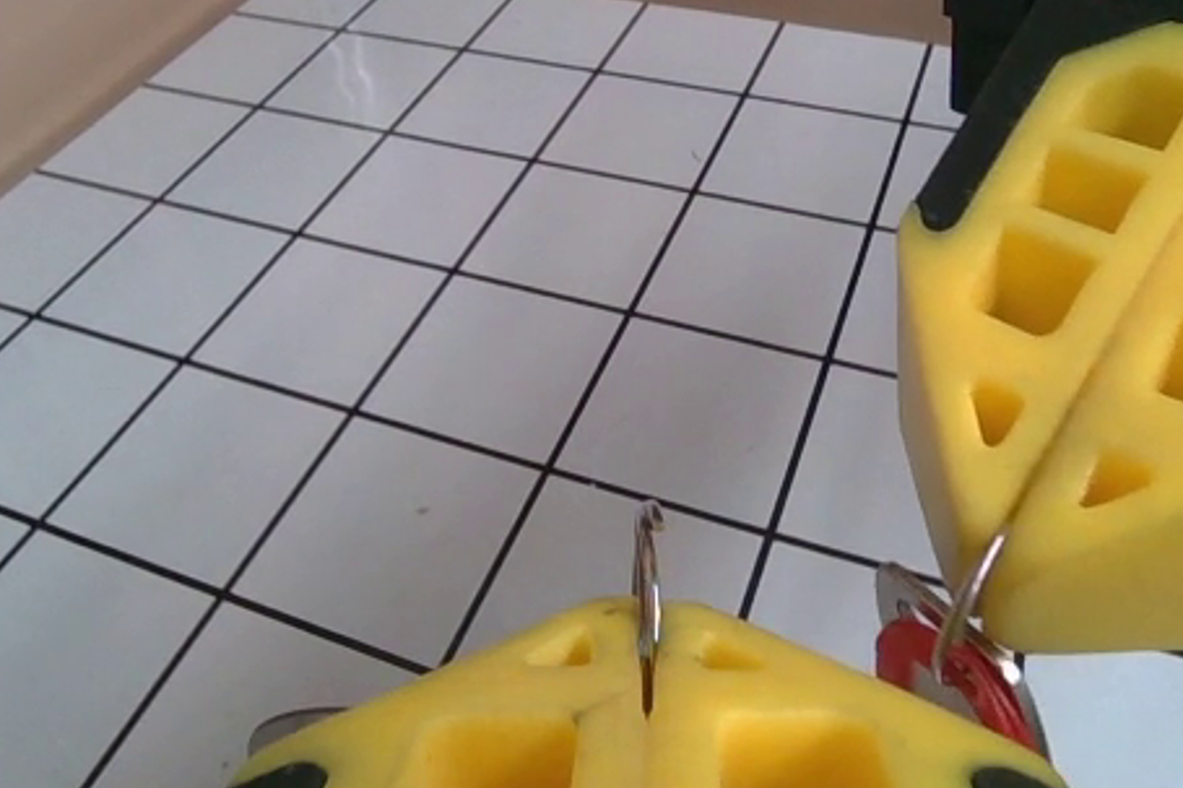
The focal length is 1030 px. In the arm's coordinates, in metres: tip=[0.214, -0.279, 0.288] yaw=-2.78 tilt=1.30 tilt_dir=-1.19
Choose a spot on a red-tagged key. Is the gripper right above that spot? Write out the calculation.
Red-tagged key: at (942, 654)
Spot straight below the gripper: below the image
Offset right in the image: about 0.029 m
Offset up in the image: about 0.002 m
Image right, in the arm's axes = (cos(yaw), sin(yaw)) = (cos(-2.78), sin(-2.78)) = (-0.935, -0.354)
Image up, in the arm's axes = (-sin(yaw), cos(yaw)) = (0.354, -0.935)
Move = offset right * image right + offset up * image up = 0.029 * (-0.935, -0.354) + 0.002 * (0.354, -0.935) = (-0.026, -0.012) m
Target = tip + move = (0.214, -0.279) + (-0.026, -0.012) = (0.188, -0.291) m
Distance to move = sqrt((-0.026)^2 + (-0.012)^2) = 0.029 m
Lined up (within 0.02 m)? 0.029 >= 0.02, so no
